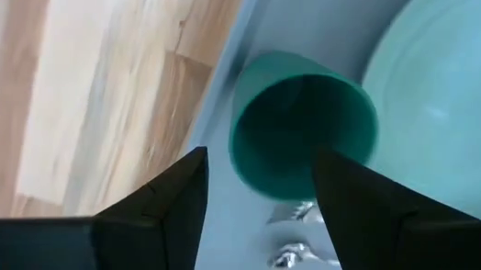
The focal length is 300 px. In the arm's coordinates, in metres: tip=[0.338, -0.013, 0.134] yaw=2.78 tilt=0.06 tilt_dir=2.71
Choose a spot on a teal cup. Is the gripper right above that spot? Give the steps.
Teal cup: at (304, 123)
Going straight down, the gripper lands at: (235, 72)
Error right in the image ≈ 0.053 m
Error up in the image ≈ -0.036 m
Image right, in the arm's axes = (cos(yaw), sin(yaw)) = (cos(2.78), sin(2.78)) = (-0.935, 0.354)
Image up, in the arm's axes = (-sin(yaw), cos(yaw)) = (-0.354, -0.935)
Move = error right × image right + error up × image up = 0.053 × (-0.935, 0.354) + (-0.036) × (-0.354, -0.935) = (-0.037, 0.052) m
New position = tip + move = (0.338, -0.013) + (-0.037, 0.052) = (0.301, 0.039) m
Length of the move = √((-0.037)² + 0.052²) = 0.064 m
Lined up (within 0.02 m)? 0.064 ≥ 0.02, so no
